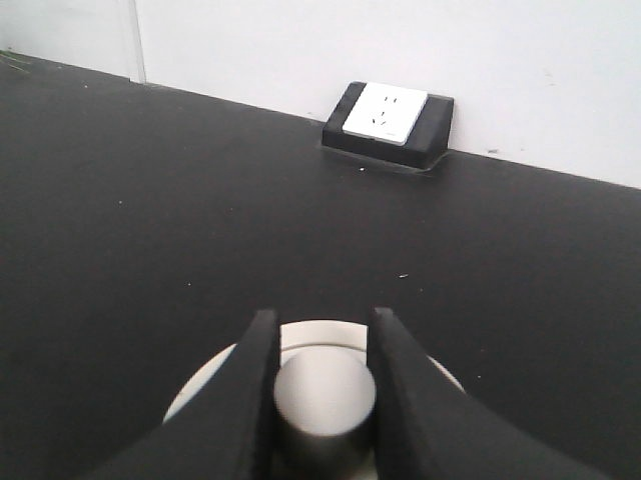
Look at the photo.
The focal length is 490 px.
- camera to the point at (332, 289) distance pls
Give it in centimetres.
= 40.1
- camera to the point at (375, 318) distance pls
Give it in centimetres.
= 11.4
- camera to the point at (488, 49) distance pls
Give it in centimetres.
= 59.2
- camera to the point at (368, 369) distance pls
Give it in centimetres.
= 10.8
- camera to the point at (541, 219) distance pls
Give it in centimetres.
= 50.7
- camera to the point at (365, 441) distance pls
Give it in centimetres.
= 9.7
